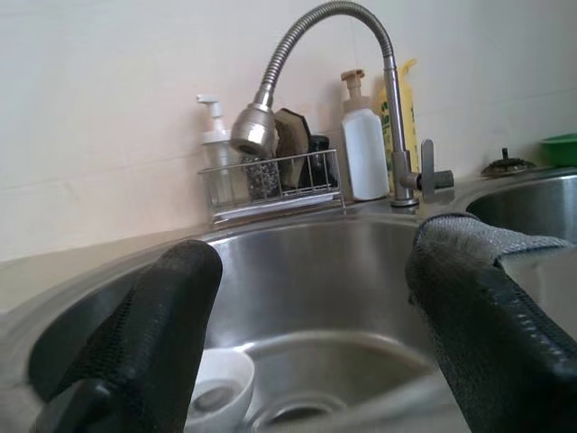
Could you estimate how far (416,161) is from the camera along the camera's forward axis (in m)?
0.58

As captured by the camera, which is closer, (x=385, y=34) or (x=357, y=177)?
(x=385, y=34)

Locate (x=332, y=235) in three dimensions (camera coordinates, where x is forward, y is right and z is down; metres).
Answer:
(0.503, 0.056, 0.027)

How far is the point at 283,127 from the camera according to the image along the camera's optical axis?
524mm

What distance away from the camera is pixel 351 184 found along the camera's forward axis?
1.839 ft

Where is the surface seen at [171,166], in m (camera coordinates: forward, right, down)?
(0.589, -0.192, -0.080)

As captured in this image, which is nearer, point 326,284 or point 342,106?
point 326,284

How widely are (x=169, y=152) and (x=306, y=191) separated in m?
0.23

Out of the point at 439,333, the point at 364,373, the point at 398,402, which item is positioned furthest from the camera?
the point at 364,373

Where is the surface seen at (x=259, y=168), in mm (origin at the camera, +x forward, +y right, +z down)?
(537, -47, -70)

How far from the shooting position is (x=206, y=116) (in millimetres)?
549

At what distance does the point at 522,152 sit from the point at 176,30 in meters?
0.61

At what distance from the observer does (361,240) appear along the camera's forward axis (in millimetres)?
484

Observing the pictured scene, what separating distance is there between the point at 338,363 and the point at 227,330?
0.500 ft

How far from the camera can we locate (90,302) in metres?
0.36

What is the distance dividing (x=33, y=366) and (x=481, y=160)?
66.6cm

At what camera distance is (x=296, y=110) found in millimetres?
591

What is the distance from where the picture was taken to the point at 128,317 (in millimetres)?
64

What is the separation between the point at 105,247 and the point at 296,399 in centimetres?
35.7

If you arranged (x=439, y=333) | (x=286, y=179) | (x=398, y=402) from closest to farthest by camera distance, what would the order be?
1. (x=439, y=333)
2. (x=398, y=402)
3. (x=286, y=179)

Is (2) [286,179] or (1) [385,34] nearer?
(1) [385,34]

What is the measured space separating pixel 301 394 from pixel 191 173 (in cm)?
36.5

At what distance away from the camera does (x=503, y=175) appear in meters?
0.59
